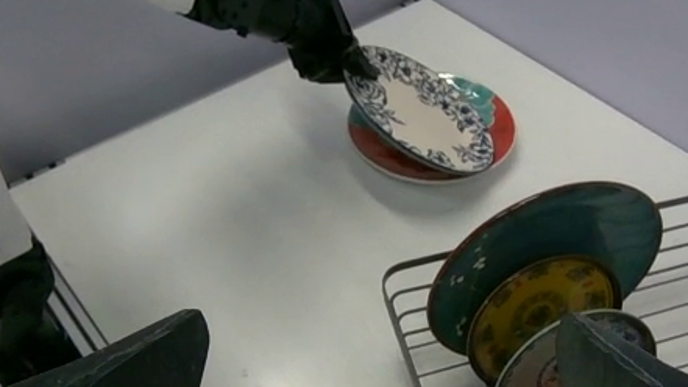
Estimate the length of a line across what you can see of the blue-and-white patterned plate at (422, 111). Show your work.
Actual size ≈ 17.2 cm
Opposite edges: (372, 79), (492, 159)
Size in pixels = √((492 - 372)² + (159 - 79)²) = 144 px
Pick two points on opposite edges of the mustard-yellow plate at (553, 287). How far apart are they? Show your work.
Actual size ≈ 13.8 cm
Opposite edges: (468, 351), (604, 267)
Size in pixels = √((604 - 468)² + (351 - 267)²) = 160 px
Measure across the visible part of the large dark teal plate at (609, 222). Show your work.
Actual size ≈ 20.1 cm
Opposite edges: (429, 299), (660, 217)
Size in pixels = √((660 - 429)² + (299 - 217)²) = 245 px
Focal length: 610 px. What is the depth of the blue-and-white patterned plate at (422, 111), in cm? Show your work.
Depth = focal length · actual size / size in pixels = 610 · 17.2 / 144 = 72.9 cm
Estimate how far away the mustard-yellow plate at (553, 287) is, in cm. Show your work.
Depth = focal length · actual size / size in pixels = 610 · 13.8 / 160 = 52.6 cm
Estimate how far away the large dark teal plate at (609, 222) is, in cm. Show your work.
Depth = focal length · actual size / size in pixels = 610 · 20.1 / 245 = 50.0 cm
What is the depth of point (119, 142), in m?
0.78
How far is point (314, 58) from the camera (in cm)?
67.4
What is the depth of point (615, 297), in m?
0.55
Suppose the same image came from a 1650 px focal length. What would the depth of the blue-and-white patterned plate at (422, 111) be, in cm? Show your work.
Depth = focal length · actual size / size in pixels = 1650 · 17.2 / 144 = 197.1 cm
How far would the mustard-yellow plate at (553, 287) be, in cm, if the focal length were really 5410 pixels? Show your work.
Depth = focal length · actual size / size in pixels = 5410 · 13.8 / 160 = 466.6 cm
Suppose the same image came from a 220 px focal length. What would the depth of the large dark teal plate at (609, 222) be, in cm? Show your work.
Depth = focal length · actual size / size in pixels = 220 · 20.1 / 245 = 18.0 cm
